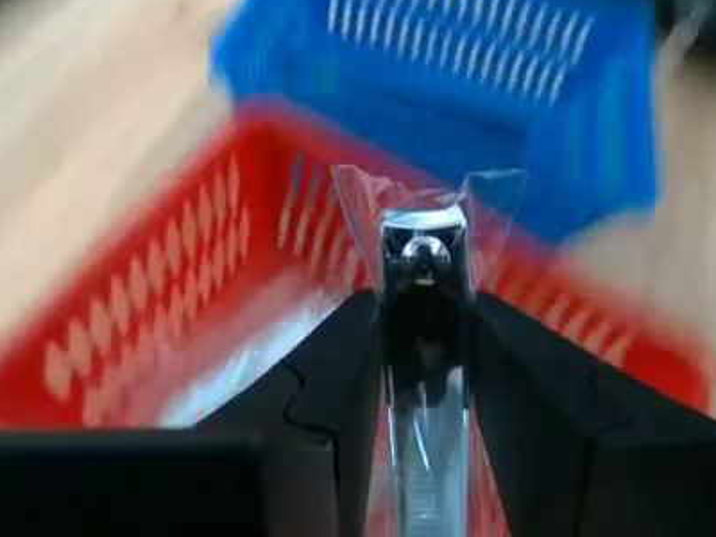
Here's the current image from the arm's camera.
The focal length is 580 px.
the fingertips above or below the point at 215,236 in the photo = below
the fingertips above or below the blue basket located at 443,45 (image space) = below
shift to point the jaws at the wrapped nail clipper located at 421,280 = left 0.2 cm, then up 1.4 cm
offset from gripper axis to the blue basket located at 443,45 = right 2.1 cm, then up 3.9 cm
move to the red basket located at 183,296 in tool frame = left 6.8 cm, then down 2.7 cm, then forward 6.1 cm
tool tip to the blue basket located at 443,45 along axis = 18.5 cm
